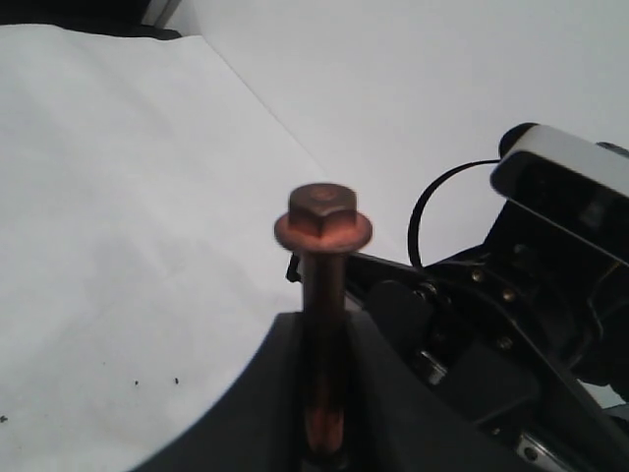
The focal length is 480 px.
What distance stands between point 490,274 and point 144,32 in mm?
671

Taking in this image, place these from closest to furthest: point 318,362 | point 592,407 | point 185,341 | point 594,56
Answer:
1. point 318,362
2. point 592,407
3. point 185,341
4. point 594,56

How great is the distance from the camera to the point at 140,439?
0.297 meters

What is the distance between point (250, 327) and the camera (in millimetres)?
424

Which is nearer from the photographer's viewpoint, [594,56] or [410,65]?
[594,56]

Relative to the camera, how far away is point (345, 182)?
2.506ft

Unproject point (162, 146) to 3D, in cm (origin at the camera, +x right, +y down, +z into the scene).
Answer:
(-16.3, -7.4, 51.9)

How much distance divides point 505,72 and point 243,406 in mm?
653

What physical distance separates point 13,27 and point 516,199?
1.681ft

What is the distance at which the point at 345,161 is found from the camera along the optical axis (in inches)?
29.66

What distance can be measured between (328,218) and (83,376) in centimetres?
27.2

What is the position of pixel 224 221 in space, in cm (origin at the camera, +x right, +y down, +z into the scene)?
(-9.4, 0.7, 50.3)

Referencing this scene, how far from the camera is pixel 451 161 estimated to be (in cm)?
69.4

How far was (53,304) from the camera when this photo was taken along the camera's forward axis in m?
0.318

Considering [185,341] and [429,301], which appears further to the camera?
[185,341]

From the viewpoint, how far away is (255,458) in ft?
0.203

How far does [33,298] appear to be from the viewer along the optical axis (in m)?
0.312

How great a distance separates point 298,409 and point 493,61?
63.8cm

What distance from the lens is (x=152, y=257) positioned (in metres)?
0.403

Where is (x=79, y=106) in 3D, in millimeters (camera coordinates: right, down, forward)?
(-226, -104, 469)

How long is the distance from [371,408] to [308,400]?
0.038m

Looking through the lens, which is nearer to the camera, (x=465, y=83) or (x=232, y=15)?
(x=465, y=83)

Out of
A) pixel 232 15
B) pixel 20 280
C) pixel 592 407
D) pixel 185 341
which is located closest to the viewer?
pixel 592 407
